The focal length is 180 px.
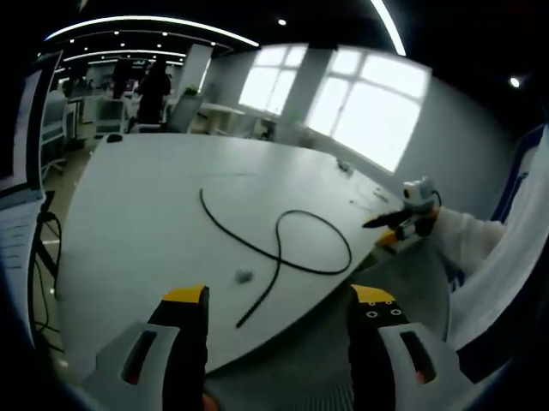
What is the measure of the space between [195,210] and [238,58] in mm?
5193

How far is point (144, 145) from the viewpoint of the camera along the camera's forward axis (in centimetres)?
68.3

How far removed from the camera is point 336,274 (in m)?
0.44

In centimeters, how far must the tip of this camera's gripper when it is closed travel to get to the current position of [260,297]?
23.3

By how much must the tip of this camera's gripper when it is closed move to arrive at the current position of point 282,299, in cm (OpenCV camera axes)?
(0.7, 12.5, 21.2)

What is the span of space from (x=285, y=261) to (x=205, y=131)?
4449mm

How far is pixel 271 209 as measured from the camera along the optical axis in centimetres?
60.1

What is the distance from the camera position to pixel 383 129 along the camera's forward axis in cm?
200.6

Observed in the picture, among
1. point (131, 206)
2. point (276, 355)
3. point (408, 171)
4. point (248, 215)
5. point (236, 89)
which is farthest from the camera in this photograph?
point (236, 89)

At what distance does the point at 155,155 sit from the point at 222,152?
36.6 cm

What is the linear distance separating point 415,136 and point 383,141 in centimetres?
49.1

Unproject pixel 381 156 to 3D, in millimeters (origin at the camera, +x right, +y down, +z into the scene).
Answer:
(1419, -695, 2117)

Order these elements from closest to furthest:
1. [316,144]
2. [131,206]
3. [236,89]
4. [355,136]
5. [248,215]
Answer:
1. [131,206]
2. [248,215]
3. [355,136]
4. [316,144]
5. [236,89]

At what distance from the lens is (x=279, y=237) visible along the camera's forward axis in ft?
1.58

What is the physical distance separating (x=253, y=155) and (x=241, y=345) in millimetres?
977

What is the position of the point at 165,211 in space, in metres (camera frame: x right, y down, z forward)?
(-0.290, 0.010, 0.410)

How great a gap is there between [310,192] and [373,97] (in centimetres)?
221.7

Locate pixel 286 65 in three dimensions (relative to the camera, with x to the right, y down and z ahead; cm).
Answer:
(17.5, -281.0, 278.7)

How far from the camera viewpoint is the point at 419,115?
5.120 ft

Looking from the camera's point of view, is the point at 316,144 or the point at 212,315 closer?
the point at 212,315

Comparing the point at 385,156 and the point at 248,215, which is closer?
the point at 248,215

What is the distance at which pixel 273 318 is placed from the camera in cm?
28.4

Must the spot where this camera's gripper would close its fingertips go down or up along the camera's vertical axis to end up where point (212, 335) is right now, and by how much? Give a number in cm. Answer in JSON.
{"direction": "down", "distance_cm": 14.3}

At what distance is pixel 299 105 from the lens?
2808 mm

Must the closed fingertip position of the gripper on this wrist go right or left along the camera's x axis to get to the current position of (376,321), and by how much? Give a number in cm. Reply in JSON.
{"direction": "right", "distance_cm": 4.3}

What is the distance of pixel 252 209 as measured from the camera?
56.2cm

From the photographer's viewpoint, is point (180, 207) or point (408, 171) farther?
point (408, 171)
